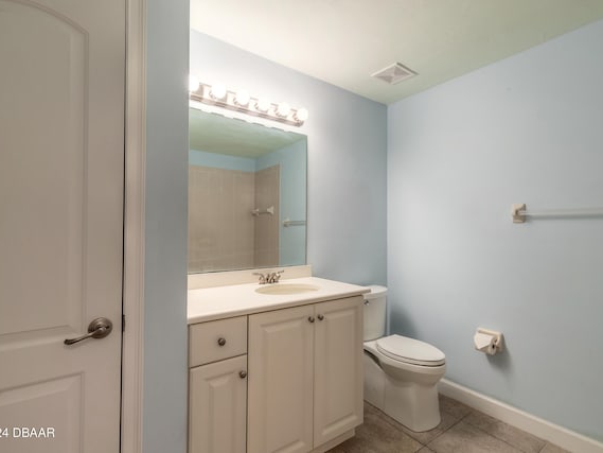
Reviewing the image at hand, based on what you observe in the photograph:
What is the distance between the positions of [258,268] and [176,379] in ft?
2.90

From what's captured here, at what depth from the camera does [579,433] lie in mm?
1502

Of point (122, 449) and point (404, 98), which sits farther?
point (404, 98)

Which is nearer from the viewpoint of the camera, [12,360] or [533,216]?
[12,360]

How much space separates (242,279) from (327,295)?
1.97 feet

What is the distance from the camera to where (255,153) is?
187cm

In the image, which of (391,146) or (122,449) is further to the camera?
(391,146)

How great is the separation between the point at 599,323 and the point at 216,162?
232 cm

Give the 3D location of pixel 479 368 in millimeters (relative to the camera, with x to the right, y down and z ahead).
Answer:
(1241, 988, 1904)

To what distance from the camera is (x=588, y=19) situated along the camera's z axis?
1.45m

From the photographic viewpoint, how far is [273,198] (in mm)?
1932

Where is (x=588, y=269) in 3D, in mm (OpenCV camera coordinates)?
(1584, 239, 1490)

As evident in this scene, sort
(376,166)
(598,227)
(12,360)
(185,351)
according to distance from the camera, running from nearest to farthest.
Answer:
(12,360) → (185,351) → (598,227) → (376,166)

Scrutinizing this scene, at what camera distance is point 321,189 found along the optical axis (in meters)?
2.12

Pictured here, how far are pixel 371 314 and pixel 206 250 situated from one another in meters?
1.27

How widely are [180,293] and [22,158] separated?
24.0 inches

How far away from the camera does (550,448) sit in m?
1.53

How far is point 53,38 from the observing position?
0.88m

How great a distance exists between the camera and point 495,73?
1.85 metres

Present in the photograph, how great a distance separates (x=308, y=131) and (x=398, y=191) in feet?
3.22

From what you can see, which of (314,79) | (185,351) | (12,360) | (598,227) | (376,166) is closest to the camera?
(12,360)

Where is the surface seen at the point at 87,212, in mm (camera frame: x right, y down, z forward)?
(-685, -44, 916)

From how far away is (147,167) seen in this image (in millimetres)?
979
